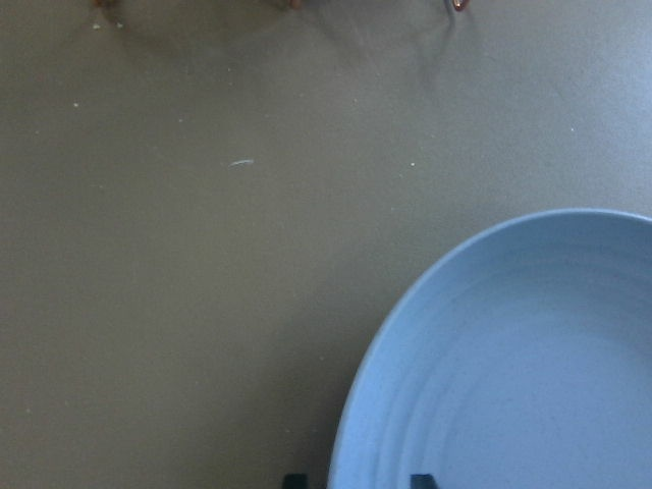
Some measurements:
**Question:** How far away does the point at (305, 56) sit from the point where this was shot in inches? Number only.
**Answer:** 8.8

**Question:** How far away does the point at (504, 352) sit from the point where this was shot in inches? Number only.
**Answer:** 7.6

**Question:** How far away does the point at (226, 443) sit from the point where this was shot in inches? Number only.
**Answer:** 6.4

**Question:** How far away does the point at (128, 195) sit from the point where this was shot in inches? Number only.
**Answer:** 7.3

**Question:** How far away does the point at (150, 454) sit from the point where this was shot in inches? Number only.
**Answer:** 6.2

